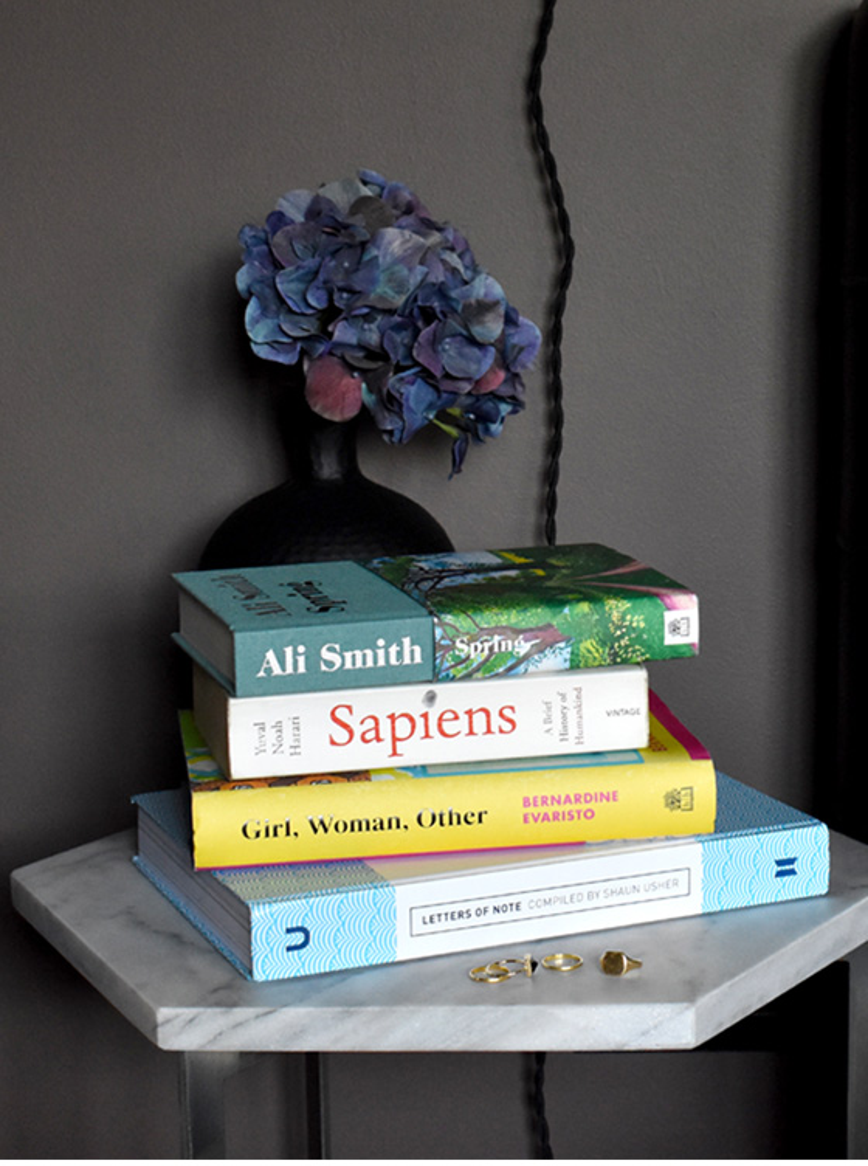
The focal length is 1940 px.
- the spring book cover at (x=431, y=617) vs the black ceramic vase at (x=323, y=509) farther: The black ceramic vase.
- proximity winner pixel (x=78, y=683) vs the white book at (x=423, y=721): The white book at (x=423, y=721).
- range delta pixel (x=520, y=233) minus the yellow book at (x=451, y=805): 259mm.
